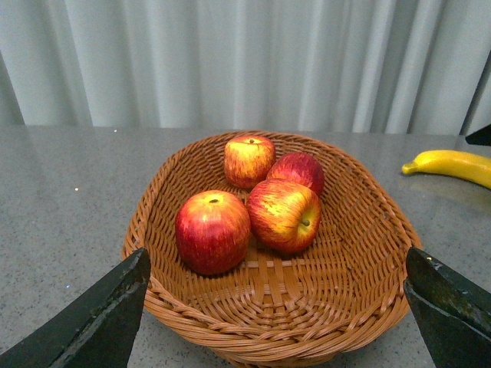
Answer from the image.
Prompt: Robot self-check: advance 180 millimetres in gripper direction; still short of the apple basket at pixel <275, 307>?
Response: no

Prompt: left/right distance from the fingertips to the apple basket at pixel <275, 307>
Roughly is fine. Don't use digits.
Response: right sixteen millimetres

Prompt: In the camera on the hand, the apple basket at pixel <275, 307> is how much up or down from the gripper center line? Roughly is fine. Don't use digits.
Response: down one hundred thirty-nine millimetres

